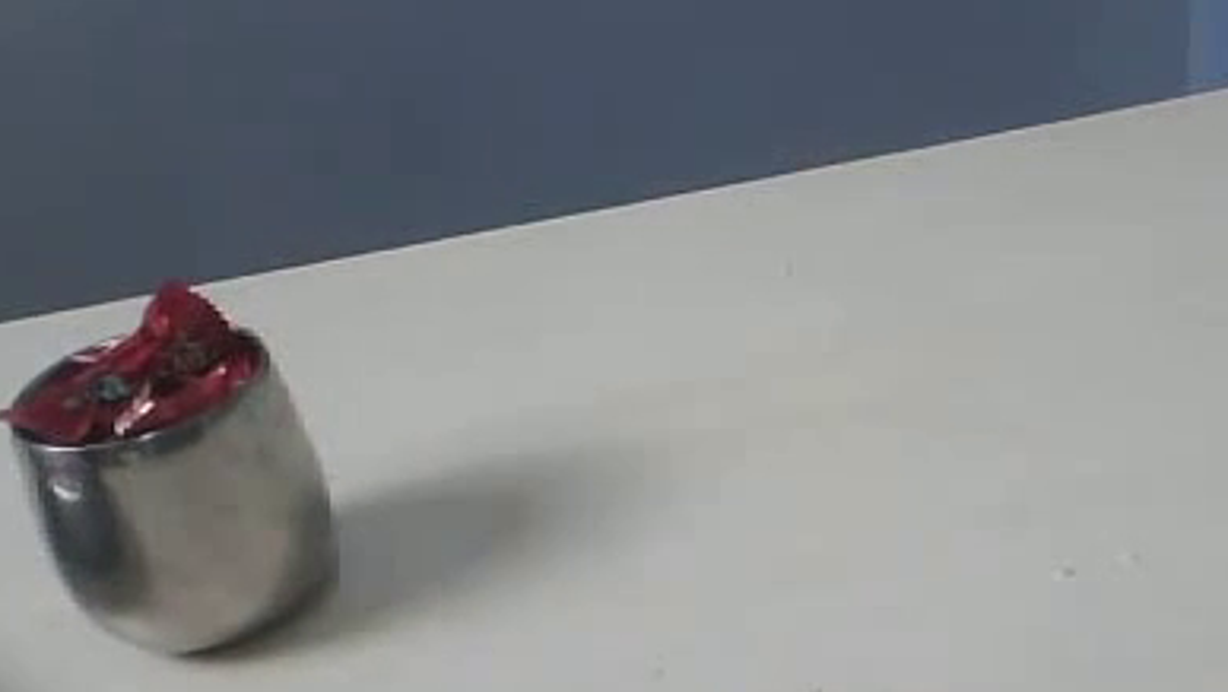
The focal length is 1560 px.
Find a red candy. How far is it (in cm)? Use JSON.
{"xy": [131, 385], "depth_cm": 41.8}
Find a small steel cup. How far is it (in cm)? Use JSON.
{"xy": [188, 534], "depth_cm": 41.3}
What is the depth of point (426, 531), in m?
0.485
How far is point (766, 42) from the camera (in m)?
0.915
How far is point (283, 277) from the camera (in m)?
0.649
